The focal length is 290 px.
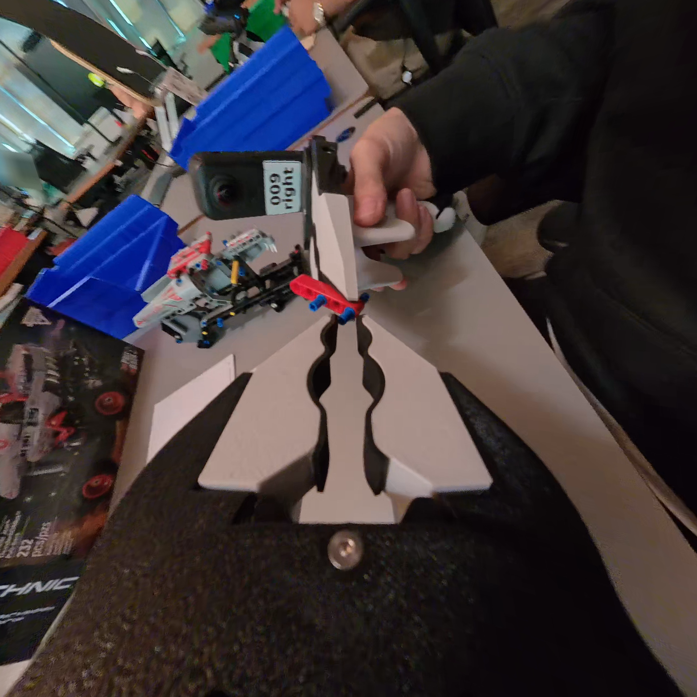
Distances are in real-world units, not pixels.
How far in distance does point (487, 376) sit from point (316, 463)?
0.500 feet

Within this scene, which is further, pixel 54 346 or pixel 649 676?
pixel 54 346

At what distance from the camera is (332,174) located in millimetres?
167

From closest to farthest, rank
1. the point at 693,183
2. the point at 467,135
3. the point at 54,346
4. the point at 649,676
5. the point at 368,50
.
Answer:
the point at 649,676, the point at 693,183, the point at 467,135, the point at 54,346, the point at 368,50

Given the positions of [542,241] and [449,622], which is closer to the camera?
[449,622]

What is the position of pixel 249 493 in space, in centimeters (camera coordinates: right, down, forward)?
(-2.1, 3.1, 6.3)

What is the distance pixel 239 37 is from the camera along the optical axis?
0.838 metres

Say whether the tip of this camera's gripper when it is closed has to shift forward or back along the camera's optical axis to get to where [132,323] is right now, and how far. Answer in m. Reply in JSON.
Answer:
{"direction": "forward", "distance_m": 0.320}

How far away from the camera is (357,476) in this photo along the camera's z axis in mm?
198

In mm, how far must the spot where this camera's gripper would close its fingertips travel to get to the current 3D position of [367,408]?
89

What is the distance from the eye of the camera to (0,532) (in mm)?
236

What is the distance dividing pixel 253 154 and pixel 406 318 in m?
0.170

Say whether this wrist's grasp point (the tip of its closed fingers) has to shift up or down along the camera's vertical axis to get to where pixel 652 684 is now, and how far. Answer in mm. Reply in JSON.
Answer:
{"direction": "down", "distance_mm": 60}

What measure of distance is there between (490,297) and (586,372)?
0.244 ft

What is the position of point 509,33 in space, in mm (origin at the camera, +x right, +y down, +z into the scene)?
(106, -207, 192)

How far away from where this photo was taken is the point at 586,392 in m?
0.169

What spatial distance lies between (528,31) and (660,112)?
114 mm

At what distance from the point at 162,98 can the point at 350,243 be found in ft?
3.740

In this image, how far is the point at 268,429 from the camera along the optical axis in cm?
7.6

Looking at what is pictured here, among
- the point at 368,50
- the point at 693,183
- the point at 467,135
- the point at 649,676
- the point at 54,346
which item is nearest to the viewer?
the point at 649,676

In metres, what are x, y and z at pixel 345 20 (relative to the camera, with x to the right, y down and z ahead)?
(-0.007, -0.789, 0.703)

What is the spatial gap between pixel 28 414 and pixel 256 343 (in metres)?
0.226

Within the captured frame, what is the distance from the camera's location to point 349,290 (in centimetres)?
13.7

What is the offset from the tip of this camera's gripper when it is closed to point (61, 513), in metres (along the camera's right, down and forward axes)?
(-0.268, 0.168, 0.120)

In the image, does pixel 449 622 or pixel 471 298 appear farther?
pixel 471 298

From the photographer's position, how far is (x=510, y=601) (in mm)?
44

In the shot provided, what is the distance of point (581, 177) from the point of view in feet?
0.779
